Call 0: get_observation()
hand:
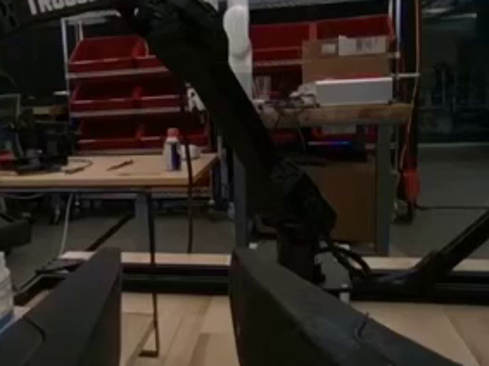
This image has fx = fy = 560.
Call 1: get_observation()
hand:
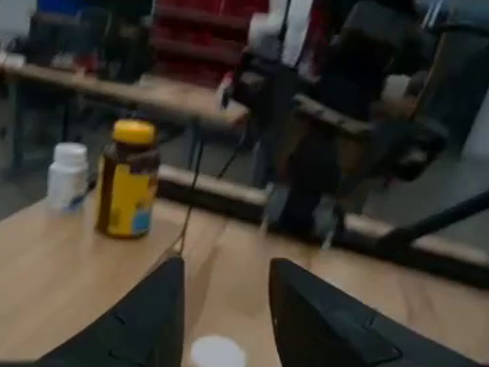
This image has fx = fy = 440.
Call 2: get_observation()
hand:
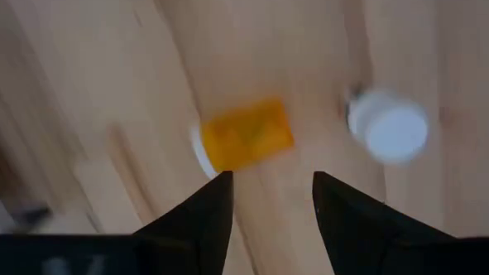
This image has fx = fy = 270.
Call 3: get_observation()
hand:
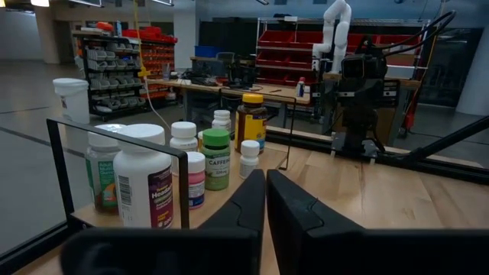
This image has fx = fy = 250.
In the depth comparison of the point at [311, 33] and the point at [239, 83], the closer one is the point at [239, 83].
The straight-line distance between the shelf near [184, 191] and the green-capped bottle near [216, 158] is 17.4 centimeters.
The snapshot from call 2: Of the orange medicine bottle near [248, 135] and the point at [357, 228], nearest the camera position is the point at [357, 228].
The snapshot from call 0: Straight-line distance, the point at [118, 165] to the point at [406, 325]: 214.9 centimeters.
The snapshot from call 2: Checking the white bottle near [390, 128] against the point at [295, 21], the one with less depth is the white bottle near [390, 128].
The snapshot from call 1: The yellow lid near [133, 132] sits 50.1 centimeters from the camera.
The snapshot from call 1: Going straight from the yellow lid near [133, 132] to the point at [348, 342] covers 46.6 centimeters.
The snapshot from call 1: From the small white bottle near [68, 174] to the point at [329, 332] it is 53.1 centimeters.
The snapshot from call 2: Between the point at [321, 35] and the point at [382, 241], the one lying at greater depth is the point at [321, 35].
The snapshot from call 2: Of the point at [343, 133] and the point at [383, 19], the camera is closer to the point at [383, 19].
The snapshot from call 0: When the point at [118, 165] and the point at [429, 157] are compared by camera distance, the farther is the point at [429, 157].
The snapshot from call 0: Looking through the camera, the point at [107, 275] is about 8.9 centimeters away.
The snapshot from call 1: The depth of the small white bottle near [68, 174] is 54.4 centimeters.
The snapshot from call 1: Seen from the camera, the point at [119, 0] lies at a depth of 422.7 centimeters.
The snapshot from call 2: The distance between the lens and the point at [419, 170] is 22.6 centimeters.
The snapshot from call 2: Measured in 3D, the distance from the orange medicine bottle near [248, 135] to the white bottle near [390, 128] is 9.3 centimeters.
